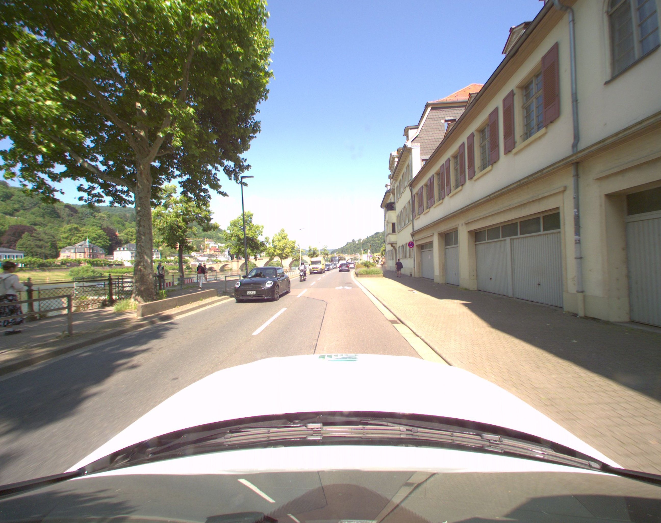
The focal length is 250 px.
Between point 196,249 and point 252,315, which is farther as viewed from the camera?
point 196,249

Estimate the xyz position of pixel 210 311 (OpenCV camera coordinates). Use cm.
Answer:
(-405, 165, 805)

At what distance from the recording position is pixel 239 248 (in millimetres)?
32012

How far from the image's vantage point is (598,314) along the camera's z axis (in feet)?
18.4

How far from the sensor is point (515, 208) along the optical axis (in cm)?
827

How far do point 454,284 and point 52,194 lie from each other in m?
19.6

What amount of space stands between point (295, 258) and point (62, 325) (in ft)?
166

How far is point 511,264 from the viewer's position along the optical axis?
9.04m

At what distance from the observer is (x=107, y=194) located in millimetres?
12544

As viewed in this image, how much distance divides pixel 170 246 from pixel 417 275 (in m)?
20.1

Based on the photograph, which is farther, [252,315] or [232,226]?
[232,226]

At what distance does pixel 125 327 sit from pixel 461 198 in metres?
13.8

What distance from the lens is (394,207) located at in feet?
109

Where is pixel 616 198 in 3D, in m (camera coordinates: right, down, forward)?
(6.22, -1.35, 5.46)

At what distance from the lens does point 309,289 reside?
14119 mm

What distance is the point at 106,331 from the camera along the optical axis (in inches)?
217

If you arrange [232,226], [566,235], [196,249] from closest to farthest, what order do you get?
[566,235] < [196,249] < [232,226]

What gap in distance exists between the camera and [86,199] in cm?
1196

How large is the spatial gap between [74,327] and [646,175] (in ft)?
39.7

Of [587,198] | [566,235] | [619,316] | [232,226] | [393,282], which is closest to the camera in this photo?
[619,316]

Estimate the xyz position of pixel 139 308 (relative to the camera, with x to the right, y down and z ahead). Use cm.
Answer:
(-661, 162, 835)

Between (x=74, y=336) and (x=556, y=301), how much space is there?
11979 millimetres
